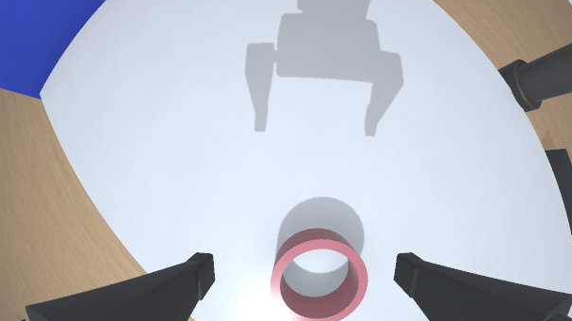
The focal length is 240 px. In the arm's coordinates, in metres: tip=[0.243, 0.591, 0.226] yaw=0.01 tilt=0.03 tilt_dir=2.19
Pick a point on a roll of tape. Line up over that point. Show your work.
Roll of tape: pixel (326, 303)
Spot straight below the gripper: (300, 223)
Error right in the picture ≈ 0.031 m
Error up in the picture ≈ -0.088 m
Picture right, in the arm's axes = (cos(yaw), sin(yaw)) = (cos(0.01), sin(0.01)) = (1.000, 0.010)
Picture up, in the arm's axes = (-sin(yaw), cos(yaw)) = (-0.010, 1.000)
Move = error right × picture right + error up × picture up = 0.031 × (1.000, 0.010) + (-0.088) × (-0.010, 1.000) = (0.032, -0.088) m
New position = tip + move = (0.243, 0.591) + (0.032, -0.088) = (0.275, 0.503) m
Distance to move = √(0.032² + (-0.088)²) = 0.094 m
Lined up to begin with (within 0.02 m)? 0.094 ≥ 0.02, so no
